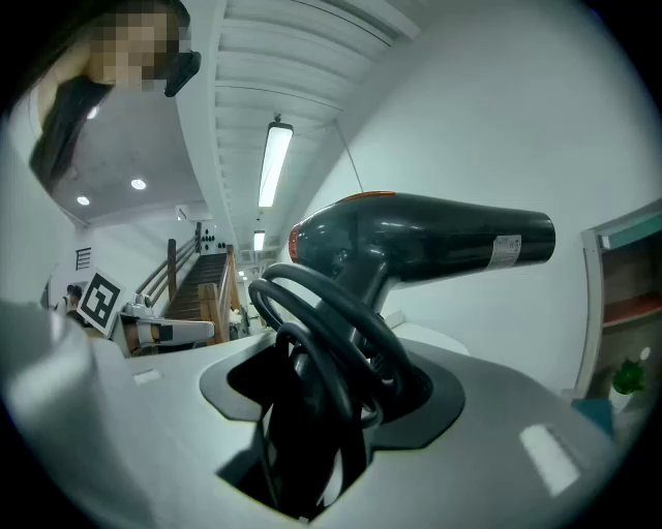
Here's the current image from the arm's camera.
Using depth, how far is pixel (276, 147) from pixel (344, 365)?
139.6 centimetres or so.
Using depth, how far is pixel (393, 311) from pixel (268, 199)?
170.7 centimetres or so.
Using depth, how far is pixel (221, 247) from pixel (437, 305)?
484.2 centimetres or so.
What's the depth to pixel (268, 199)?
It's 167.7 centimetres away.
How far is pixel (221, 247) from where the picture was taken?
Its depth is about 383.0 centimetres.
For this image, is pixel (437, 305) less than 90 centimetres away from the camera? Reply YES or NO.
YES
